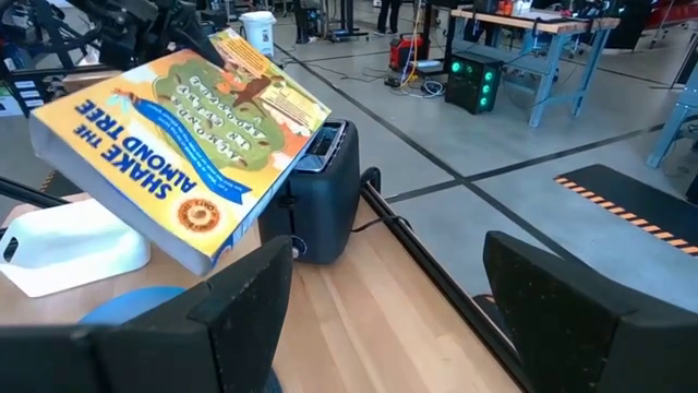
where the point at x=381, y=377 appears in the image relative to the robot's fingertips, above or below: below
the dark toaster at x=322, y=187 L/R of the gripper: left
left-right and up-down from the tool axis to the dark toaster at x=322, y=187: left: 4.8 centimetres; down: 11.5 centimetres
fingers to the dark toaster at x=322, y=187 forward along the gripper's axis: 39.6 centimetres
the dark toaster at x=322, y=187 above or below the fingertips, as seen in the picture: above
